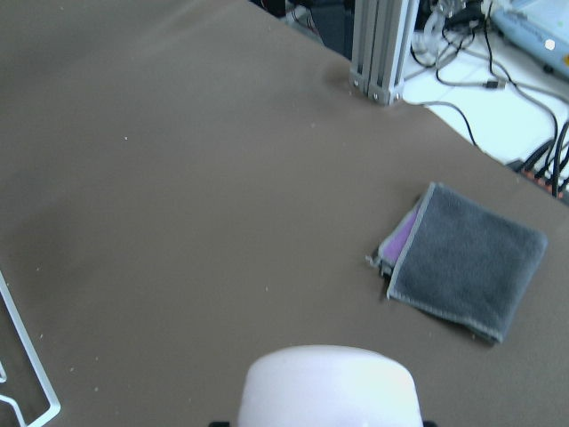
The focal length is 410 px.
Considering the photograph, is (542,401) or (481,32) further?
(481,32)

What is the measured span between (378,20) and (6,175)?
0.481 meters

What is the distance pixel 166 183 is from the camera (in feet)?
1.593

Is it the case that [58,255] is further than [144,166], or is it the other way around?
[144,166]

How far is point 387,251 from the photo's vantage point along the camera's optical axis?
40.7 centimetres

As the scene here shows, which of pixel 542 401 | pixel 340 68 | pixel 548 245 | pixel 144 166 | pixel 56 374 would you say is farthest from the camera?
pixel 340 68

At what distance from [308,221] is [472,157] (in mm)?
204

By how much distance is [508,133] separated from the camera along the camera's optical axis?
61.0 cm

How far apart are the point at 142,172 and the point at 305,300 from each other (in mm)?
256

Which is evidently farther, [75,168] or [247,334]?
[75,168]

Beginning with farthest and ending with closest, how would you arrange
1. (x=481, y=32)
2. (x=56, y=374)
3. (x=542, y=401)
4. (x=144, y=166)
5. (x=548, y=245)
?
(x=481, y=32) → (x=144, y=166) → (x=548, y=245) → (x=56, y=374) → (x=542, y=401)

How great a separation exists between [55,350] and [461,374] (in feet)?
1.210

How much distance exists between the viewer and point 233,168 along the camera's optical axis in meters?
0.490

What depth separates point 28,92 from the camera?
599 millimetres

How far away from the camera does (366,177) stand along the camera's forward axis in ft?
1.531

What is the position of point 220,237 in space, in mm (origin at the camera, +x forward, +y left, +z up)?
(440, 69, -28)

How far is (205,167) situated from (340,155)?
0.532 ft

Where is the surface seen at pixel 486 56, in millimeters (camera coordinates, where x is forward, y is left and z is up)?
(704, -345, 267)

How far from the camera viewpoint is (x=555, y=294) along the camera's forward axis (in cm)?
37.8

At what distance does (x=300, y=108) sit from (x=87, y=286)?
32.7cm

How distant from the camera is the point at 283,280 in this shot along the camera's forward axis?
40.8 cm

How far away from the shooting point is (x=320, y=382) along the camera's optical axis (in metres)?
0.120

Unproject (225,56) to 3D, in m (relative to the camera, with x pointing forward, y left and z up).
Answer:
(0.605, 0.088, 0.229)
